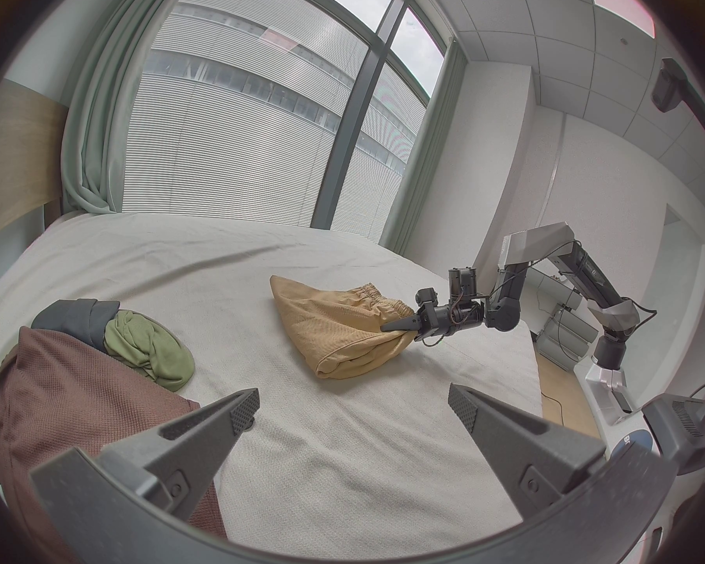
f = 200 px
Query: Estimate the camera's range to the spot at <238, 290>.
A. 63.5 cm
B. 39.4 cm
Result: B
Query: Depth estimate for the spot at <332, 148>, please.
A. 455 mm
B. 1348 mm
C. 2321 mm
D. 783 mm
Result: B
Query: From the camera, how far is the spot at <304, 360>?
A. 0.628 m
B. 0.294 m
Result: B
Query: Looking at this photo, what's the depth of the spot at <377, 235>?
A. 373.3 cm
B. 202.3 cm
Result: B
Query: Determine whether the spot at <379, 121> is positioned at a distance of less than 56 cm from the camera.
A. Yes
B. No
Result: B
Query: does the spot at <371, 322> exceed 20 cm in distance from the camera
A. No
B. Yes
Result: B
